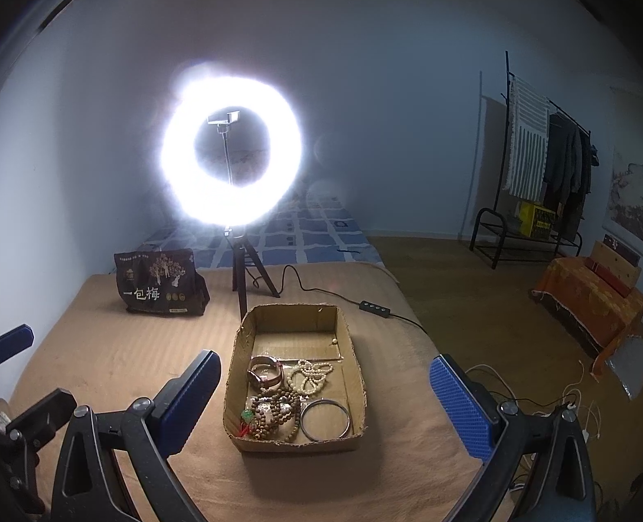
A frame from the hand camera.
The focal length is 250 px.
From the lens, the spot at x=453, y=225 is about 1.97 metres away.
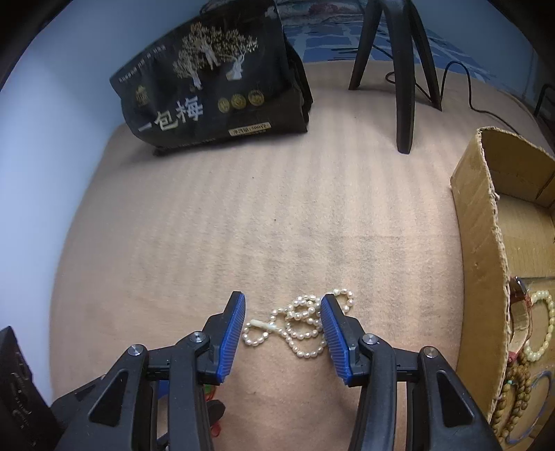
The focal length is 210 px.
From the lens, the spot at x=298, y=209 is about 0.16 metres away.
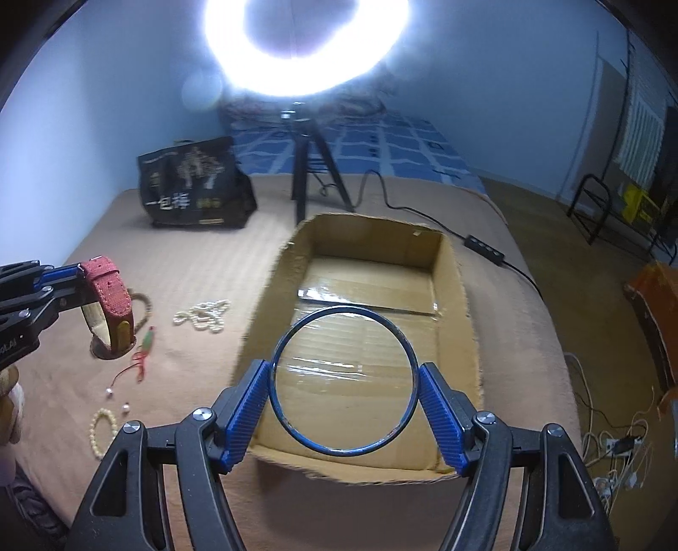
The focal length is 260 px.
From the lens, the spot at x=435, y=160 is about 0.69 metres away.
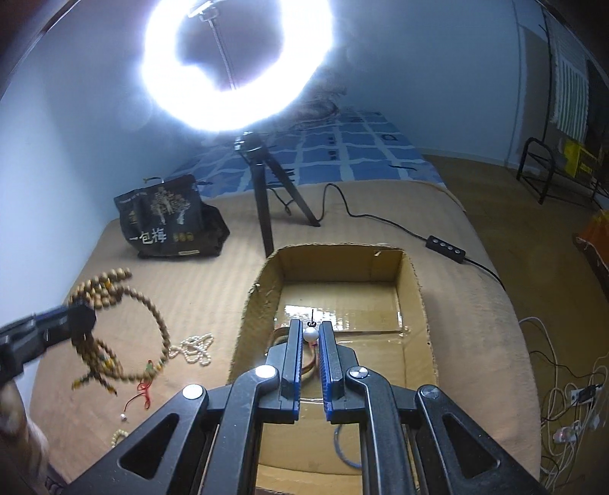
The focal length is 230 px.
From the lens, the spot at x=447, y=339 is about 0.24 metres away.
